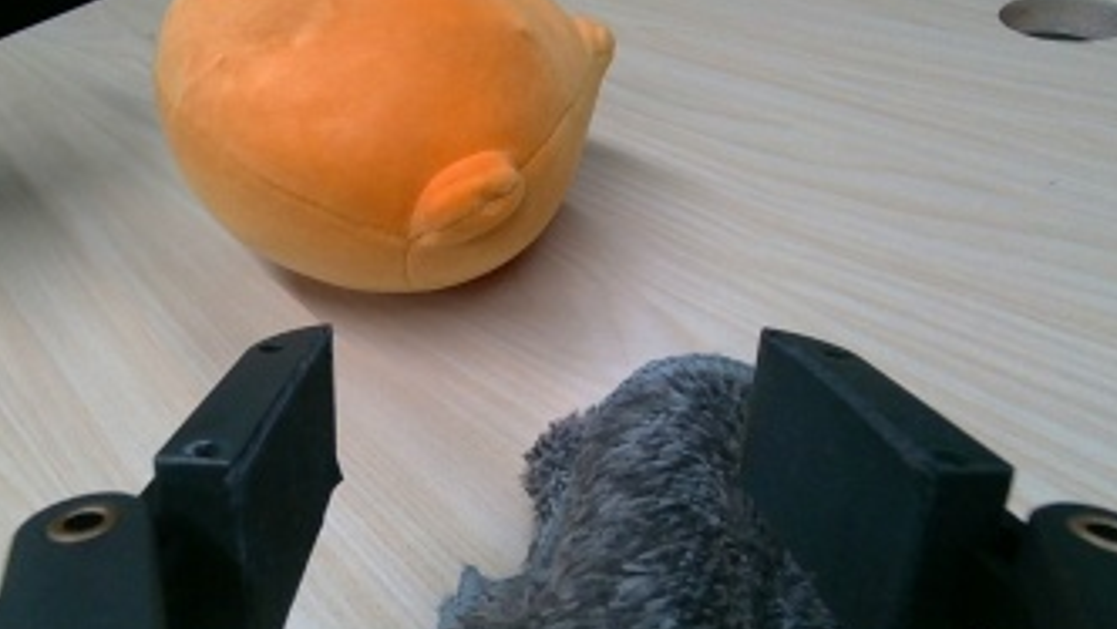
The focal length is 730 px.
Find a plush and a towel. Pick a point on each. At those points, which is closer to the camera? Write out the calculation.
Plush: at (371, 105), depth ~ 19.4 cm
Towel: at (667, 610), depth ~ 10.2 cm
Comparison: 10.2 < 19.4
Closer: towel
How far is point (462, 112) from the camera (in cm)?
19.5
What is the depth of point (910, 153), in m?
0.270
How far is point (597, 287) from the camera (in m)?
0.244
